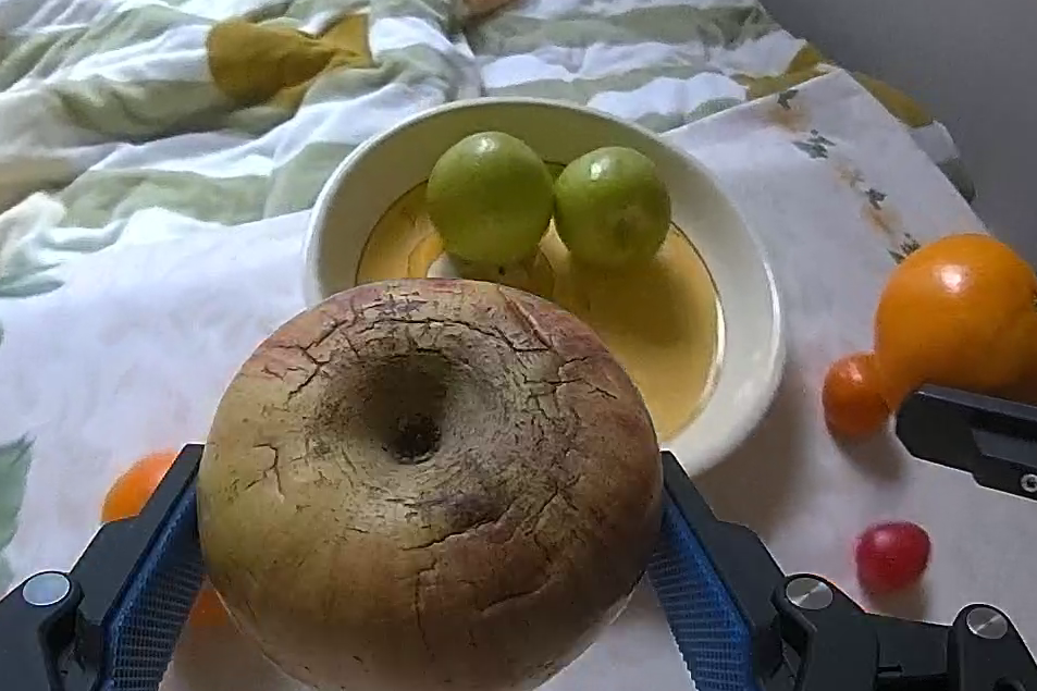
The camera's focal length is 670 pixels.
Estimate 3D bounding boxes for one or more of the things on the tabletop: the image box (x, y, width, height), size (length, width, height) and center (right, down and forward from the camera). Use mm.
red radish: [854, 521, 77, 72], [34, 26, 23], [155, 91, 239] mm

